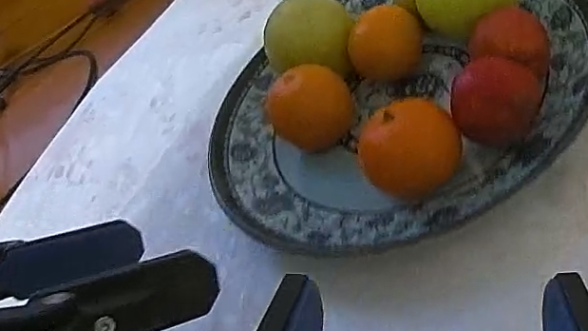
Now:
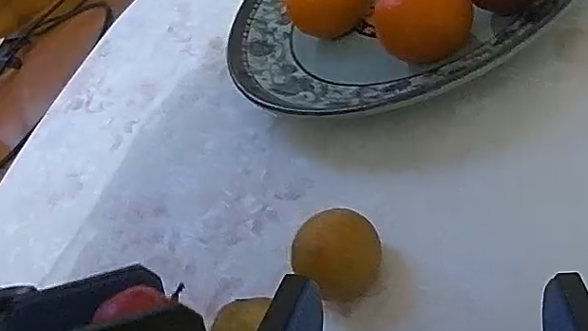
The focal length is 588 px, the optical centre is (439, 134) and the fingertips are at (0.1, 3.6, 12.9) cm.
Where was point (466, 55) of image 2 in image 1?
[452, 192]
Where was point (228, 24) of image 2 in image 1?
[211, 114]
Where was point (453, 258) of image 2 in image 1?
out of view
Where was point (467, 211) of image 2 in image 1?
out of view
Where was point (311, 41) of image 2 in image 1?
[293, 152]
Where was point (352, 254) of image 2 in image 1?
out of view
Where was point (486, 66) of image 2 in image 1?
[471, 219]
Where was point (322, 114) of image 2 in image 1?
[302, 249]
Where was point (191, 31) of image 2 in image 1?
[173, 110]
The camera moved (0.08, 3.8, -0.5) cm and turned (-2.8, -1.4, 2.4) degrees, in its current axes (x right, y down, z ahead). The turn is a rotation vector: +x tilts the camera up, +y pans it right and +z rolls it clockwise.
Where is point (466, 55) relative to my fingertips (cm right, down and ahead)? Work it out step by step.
Same point in image 1: (452, 192)
Lens distortion: small
With the camera's turn undone = (452, 192) rotated by (2.8, 1.4, -2.4) degrees = (468, 162)
Shift in y = 162 − 55 = 107 px
Pixels from centre = 162 − 134 = 28 px
Depth = (focal length × move down − pixels from centre × move ahead) ÷ shift = (588 × 3.8 − 28 × (-0.5)) ÷ 107 = (2234.4 − (-14)) ÷ 107 = 2248.4 ÷ 107 = 21.0 cm
Right of the camera = (x − centre x) × depth ÷ focal length = (466 − 439) × 21.0 ÷ 588 = 1.0 cm
Down from the camera = (y − centre y) × depth ÷ focal length = (55 − 134) × 21.0 ÷ 588 = -2.8 cm
Offset = (right, down, depth) − fingertips = (1.0, -2.8, 21.0) − (0.1, 3.6, 12.9) = (0.9, -6.4, 8.1) cm
Between the fingers? no
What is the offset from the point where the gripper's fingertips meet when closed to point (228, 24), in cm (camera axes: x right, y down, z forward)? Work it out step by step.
Same point in image 1: (211, 114)
Lens distortion: too large to triangulate
Depth by eye ≈ 30.8 cm
Right of the camera ≈ -11.7 cm
Down from the camera ≈ -6.1 cm
Offset = (right, down, depth) − fingertips = (-11.7, -6.1, 30.8) − (0.1, 3.6, 12.9) = (-11.8, -9.7, 17.9) cm
Between the fingers? no
